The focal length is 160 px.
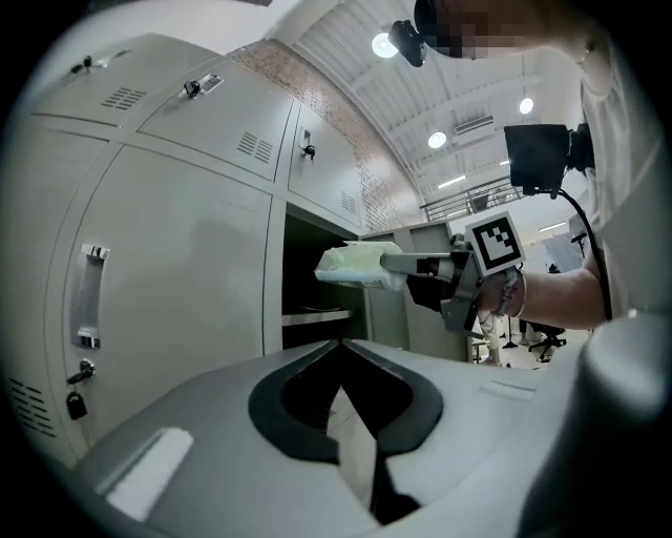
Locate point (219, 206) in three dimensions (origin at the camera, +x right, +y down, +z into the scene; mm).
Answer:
(-167, -87, 189)

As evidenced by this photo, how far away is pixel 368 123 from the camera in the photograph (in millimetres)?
2634

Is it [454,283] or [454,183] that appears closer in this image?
[454,283]

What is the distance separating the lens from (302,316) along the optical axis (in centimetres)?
30.6

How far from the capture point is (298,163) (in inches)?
12.98

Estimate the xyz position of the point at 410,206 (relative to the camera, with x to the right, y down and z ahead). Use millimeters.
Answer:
(1636, -1354, 3229)

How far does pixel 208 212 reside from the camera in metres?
0.175

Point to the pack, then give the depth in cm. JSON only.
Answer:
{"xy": [355, 263], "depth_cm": 26.5}

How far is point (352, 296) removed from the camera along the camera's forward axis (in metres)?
0.454

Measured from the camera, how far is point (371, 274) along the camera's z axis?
0.788ft

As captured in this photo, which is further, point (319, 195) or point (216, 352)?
point (319, 195)

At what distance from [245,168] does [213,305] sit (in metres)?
0.226

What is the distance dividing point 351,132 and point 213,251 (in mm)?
2471

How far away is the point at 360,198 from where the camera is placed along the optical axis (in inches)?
20.79

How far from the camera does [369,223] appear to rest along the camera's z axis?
1.512m

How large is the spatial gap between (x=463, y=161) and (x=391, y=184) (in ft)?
11.793

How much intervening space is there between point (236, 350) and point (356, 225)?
41.6 centimetres

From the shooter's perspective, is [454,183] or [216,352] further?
[454,183]
